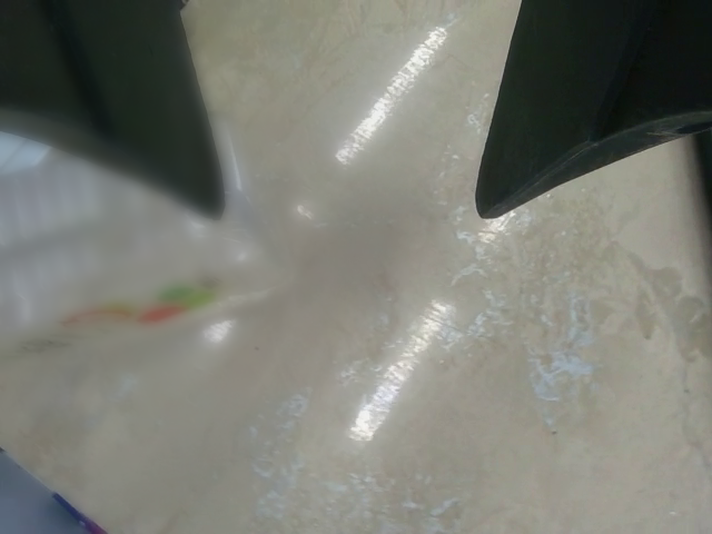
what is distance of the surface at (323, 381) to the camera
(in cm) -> 25.4 cm.
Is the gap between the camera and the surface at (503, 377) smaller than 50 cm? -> Yes.
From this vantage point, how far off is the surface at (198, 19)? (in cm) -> 30.4 cm.
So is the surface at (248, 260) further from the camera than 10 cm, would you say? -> Yes.
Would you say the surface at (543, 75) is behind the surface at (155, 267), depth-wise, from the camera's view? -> No.
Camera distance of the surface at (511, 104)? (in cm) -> 12.0 cm.
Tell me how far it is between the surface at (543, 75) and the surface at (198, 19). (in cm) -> 28.2 cm.
